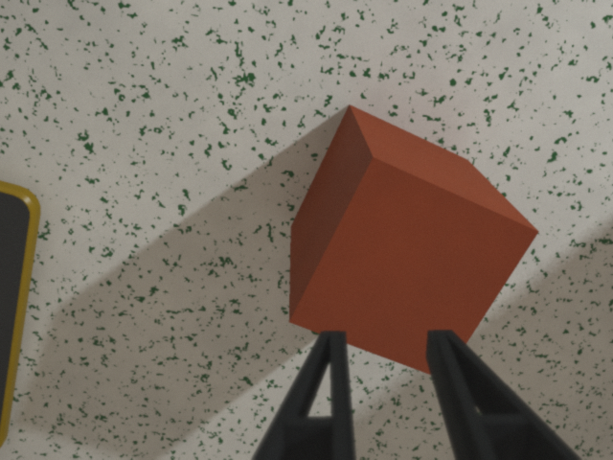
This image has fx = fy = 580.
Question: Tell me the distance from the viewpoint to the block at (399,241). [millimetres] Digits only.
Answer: 176

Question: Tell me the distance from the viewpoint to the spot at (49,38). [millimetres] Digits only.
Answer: 228

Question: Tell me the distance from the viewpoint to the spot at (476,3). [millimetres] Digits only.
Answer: 225

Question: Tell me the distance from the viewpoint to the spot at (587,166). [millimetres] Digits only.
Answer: 251

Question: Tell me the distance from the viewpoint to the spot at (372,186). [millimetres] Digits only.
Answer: 169

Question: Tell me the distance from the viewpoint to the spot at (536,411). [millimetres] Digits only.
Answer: 304

